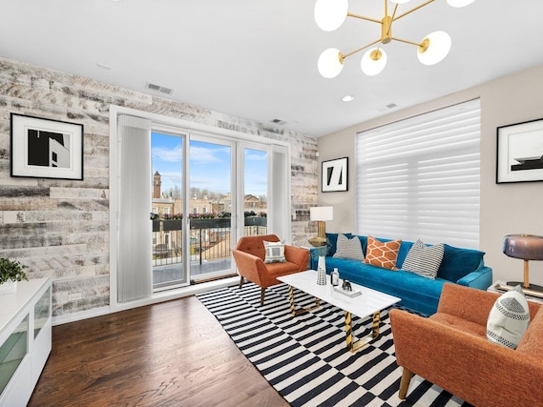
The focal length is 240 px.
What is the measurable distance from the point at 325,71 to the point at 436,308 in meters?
2.55

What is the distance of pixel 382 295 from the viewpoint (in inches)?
93.6

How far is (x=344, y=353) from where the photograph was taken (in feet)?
6.85

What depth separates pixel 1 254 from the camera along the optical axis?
2486mm

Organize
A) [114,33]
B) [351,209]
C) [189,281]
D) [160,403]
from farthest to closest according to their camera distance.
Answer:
1. [351,209]
2. [189,281]
3. [114,33]
4. [160,403]

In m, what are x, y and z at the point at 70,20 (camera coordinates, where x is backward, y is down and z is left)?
(-1.99, -1.46, 1.60)

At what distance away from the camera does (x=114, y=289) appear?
9.93ft

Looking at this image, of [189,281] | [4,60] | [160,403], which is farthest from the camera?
[189,281]

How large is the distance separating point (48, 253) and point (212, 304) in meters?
1.87

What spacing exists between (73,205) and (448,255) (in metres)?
4.41

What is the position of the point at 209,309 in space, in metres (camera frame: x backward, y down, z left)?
(-3.07, 1.33, 0.77)

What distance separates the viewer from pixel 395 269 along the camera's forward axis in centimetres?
321

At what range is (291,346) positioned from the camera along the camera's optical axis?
2213mm

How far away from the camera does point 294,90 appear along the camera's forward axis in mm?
3138

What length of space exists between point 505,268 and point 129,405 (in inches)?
151

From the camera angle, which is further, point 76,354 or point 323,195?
point 323,195

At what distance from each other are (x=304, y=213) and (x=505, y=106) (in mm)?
3353

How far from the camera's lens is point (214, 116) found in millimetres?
3890

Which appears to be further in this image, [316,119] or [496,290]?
[316,119]

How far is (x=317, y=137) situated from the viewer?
524cm

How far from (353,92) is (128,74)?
8.95ft

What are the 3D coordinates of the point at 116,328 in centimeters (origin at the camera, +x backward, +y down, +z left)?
(-265, 134, 164)
